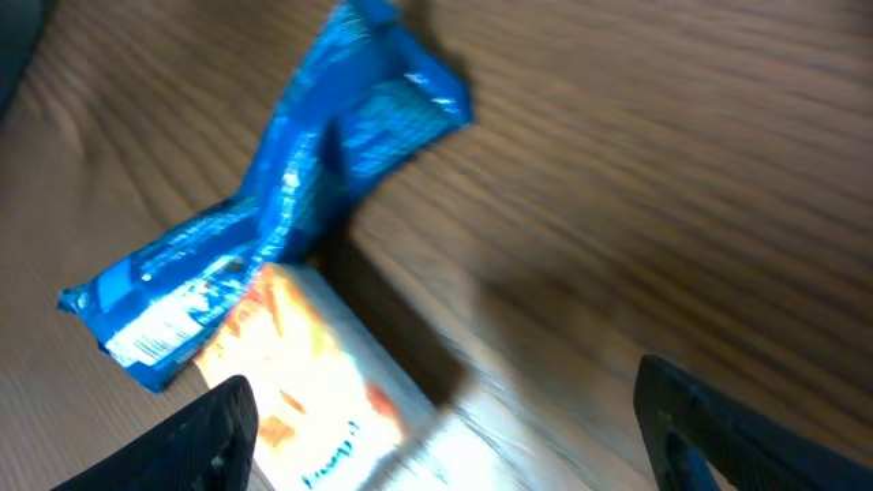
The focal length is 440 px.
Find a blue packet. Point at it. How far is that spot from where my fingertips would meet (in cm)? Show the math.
Where the fingertips would meet: pixel (431, 406), depth: about 9.5 cm
Blue packet: pixel (374, 100), depth: about 14.5 cm
Ahead = object depth - fingertip depth = 14.5 - 9.5 = 5.0 cm
Right of the fingertips: about -1.9 cm
Down from the fingertips: about -8.2 cm
Total distance = sqrt(ahead^2 + right^2 + down^2) = sqrt(5.0^2 + (-1.9)^2 + (-8.2)^2) = 9.8 cm
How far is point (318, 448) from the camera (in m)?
0.127
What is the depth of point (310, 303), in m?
0.143
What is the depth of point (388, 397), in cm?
12.9
